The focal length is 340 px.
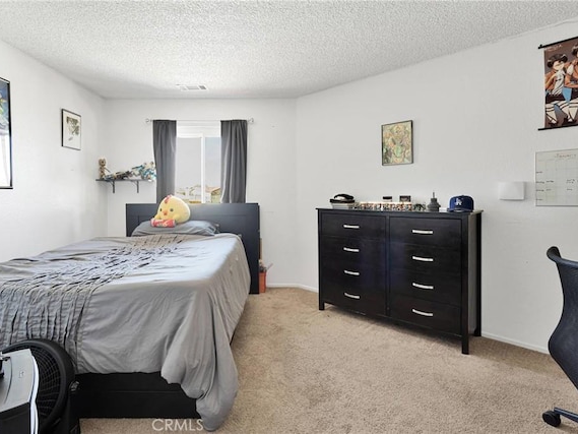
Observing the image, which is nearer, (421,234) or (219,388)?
(219,388)

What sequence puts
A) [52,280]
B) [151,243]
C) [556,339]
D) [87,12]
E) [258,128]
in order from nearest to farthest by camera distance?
[556,339]
[52,280]
[87,12]
[151,243]
[258,128]

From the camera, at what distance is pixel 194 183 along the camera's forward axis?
4321 mm

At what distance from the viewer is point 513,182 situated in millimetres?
2581

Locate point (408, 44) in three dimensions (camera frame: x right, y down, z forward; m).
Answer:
(0.96, -1.39, 2.74)

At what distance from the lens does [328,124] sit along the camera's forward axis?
390 cm

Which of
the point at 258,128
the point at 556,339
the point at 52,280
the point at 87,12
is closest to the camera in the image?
the point at 556,339

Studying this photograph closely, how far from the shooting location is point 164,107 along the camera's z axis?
4237 millimetres

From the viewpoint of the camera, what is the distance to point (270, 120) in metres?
4.23

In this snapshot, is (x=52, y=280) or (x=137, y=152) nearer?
(x=52, y=280)

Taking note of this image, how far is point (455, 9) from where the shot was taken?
224 cm

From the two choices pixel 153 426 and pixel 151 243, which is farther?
pixel 151 243

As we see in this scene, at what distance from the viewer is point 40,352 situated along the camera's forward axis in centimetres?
160

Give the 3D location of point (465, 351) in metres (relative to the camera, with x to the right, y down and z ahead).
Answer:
(1.28, 0.97, 2.47)

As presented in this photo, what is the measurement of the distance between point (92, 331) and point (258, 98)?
10.7ft

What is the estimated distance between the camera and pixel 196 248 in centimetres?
291

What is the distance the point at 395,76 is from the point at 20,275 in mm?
3346

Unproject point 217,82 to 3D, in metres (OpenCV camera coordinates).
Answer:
(-0.75, -1.41, 3.64)

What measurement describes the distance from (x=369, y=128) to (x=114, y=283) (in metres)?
2.78

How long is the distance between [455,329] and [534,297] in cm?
65

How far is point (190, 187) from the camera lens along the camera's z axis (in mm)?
4326

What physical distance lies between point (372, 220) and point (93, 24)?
2.57m

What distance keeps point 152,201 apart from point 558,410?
4.14m
